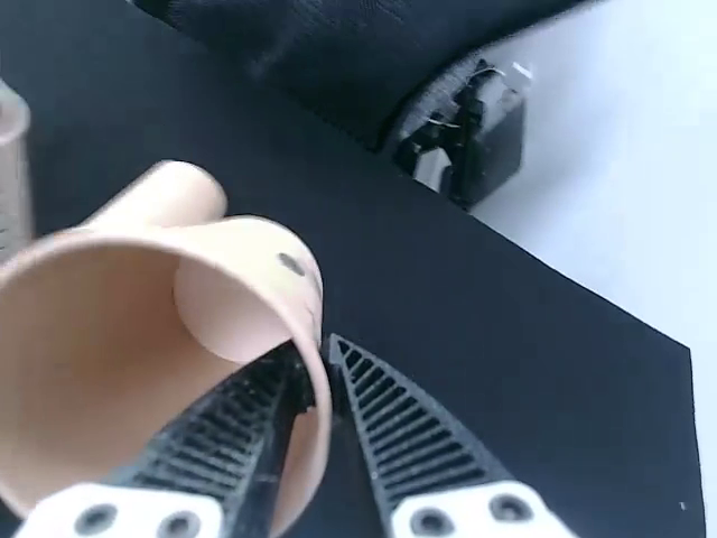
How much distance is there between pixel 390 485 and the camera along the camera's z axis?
0.087m

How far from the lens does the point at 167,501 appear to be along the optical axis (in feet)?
0.254

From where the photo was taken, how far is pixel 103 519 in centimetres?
7.7

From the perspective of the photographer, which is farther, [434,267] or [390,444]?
[434,267]

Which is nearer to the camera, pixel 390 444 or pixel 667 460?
pixel 390 444

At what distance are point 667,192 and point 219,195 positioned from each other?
0.667 m

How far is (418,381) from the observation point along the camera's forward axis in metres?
0.393

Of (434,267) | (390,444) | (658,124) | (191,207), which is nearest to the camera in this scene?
(390,444)

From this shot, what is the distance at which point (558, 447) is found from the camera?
42.6cm

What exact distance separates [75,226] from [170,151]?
90 mm

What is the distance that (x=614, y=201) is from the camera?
2.659 ft

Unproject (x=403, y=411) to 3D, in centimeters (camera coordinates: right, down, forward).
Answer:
(1.0, 3.0, 10.3)

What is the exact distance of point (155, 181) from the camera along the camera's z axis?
1.035 ft

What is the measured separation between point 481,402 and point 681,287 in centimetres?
43.9

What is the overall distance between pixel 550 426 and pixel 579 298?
5.65 inches

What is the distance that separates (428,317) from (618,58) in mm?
712

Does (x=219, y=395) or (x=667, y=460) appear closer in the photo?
(x=219, y=395)

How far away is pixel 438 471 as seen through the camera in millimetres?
89

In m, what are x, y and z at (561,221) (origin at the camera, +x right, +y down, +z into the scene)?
(0.373, -0.072, 0.909)

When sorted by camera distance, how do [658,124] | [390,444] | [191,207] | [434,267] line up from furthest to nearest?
1. [658,124]
2. [434,267]
3. [191,207]
4. [390,444]

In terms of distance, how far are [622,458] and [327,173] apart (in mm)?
361

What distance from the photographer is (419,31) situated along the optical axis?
1.968 feet

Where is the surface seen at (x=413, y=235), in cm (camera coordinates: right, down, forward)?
(5.5, -2.3, 45.0)
